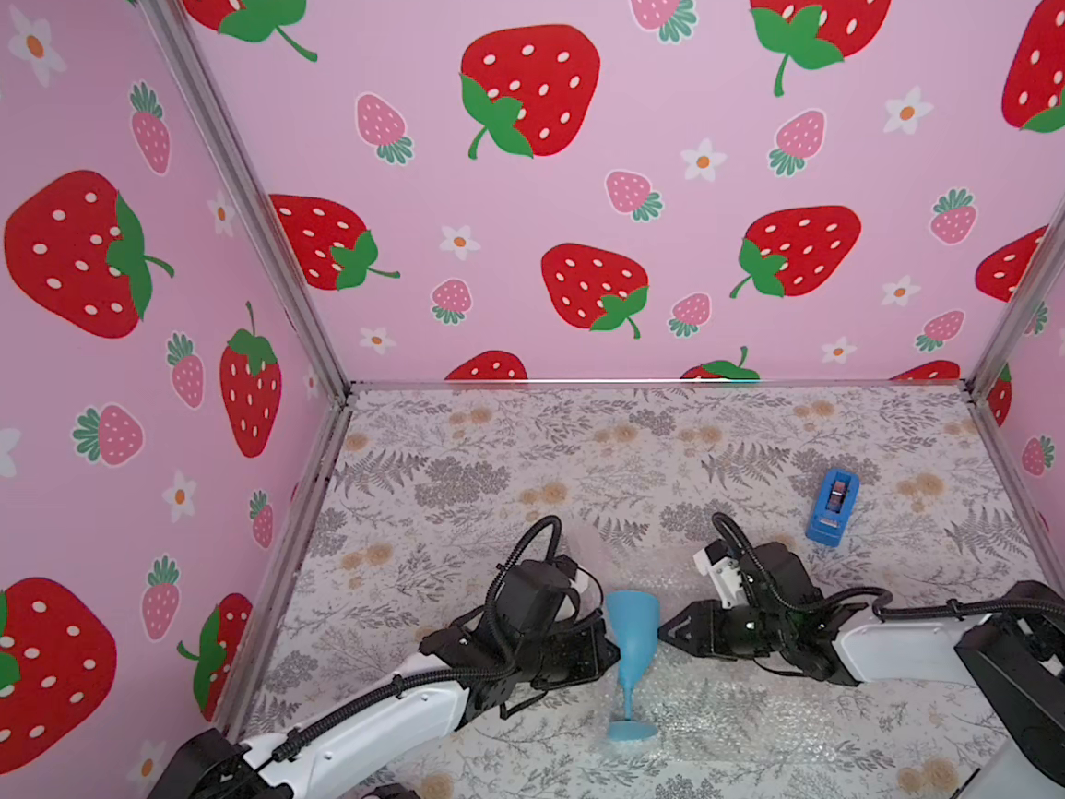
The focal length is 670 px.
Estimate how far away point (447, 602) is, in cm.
97.1
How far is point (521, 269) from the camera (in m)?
1.097
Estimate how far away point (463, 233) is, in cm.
104.6
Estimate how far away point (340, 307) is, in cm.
113.5
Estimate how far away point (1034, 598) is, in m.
0.521
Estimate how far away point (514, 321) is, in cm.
118.1
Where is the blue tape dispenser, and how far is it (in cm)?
(835, 498), 102.6 cm
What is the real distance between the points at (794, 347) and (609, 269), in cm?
36.6
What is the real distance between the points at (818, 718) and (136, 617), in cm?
82.4
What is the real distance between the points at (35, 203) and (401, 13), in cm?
45.4
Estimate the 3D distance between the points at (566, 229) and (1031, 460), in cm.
86.3
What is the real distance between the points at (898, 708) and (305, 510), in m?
0.945
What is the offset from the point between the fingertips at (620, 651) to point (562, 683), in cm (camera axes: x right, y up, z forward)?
-6.4, -1.3, -7.6
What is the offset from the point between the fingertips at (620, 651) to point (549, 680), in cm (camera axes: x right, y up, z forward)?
-7.6, 0.1, -10.8
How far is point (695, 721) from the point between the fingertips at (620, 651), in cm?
13.5
